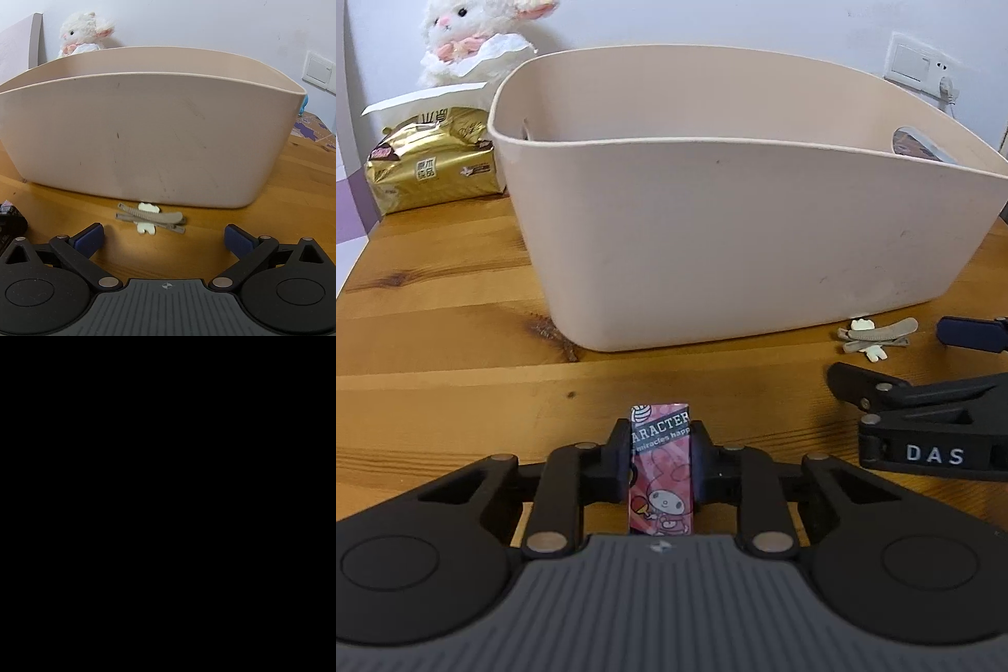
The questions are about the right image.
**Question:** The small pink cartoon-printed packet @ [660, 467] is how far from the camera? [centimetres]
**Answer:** 12.6

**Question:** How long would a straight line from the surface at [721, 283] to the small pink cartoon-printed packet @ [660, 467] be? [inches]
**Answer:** 3.1

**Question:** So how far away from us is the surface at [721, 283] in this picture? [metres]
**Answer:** 0.158

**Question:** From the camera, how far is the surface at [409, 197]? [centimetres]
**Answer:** 27.8

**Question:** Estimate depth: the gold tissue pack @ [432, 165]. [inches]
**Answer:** 10.3

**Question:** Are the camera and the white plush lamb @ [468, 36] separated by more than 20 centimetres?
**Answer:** yep

